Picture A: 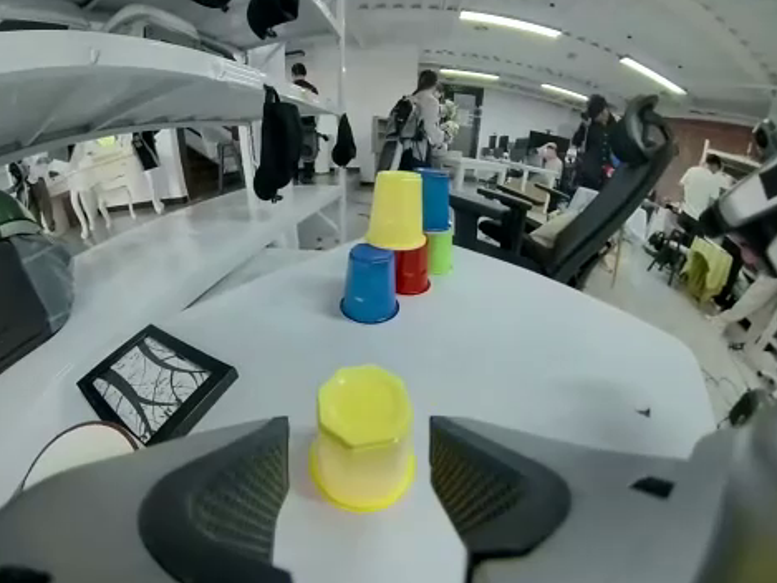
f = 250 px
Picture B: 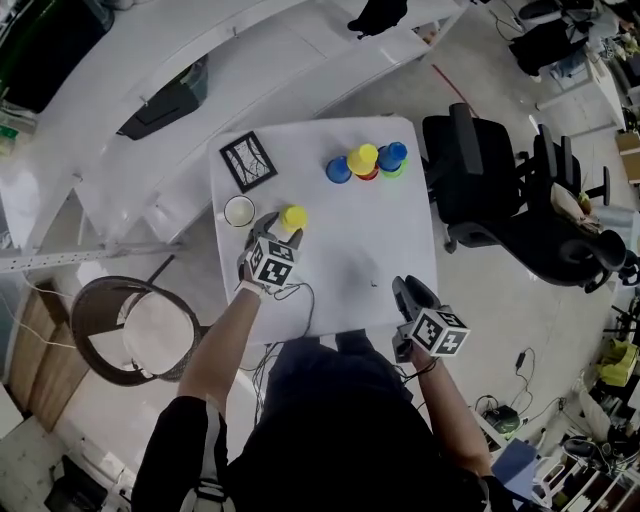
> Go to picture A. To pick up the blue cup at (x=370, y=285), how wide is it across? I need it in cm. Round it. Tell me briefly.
6 cm or so.
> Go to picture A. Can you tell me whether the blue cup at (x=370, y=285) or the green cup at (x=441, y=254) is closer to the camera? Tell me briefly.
the blue cup
